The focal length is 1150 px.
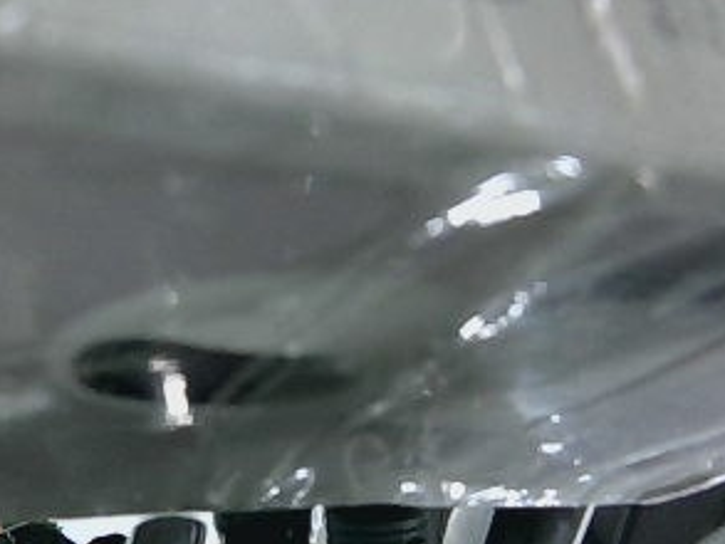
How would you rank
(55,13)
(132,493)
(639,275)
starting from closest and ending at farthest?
(55,13) < (639,275) < (132,493)

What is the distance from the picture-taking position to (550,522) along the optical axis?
18.2 cm

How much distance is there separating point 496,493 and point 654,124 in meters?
0.07

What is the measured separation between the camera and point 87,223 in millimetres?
86

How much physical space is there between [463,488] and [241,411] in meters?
0.04

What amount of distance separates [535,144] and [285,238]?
0.02 meters

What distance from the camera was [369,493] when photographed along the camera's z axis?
0.14m

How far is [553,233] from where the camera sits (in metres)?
0.10

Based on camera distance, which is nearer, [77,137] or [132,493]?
[77,137]

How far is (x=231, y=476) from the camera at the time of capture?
12.9 cm

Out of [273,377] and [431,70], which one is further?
[273,377]

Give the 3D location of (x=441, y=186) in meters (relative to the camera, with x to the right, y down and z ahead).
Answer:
(0.006, -0.006, 0.089)

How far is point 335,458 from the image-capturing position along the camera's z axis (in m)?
0.13

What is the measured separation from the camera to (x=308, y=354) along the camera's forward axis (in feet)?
0.35

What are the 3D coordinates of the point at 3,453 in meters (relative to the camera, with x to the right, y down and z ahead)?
(-0.037, 0.018, 0.114)

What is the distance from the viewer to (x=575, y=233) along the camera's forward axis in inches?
3.82

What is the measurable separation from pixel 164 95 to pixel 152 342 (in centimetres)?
3.2

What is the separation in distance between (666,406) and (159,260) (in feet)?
0.24

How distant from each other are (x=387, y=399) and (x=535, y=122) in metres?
0.04

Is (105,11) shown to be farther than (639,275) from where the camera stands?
No

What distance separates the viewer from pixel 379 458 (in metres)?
0.14

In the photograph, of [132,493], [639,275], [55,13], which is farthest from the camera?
[132,493]

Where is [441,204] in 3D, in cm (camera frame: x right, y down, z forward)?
(0.6, -0.5, 9.1)
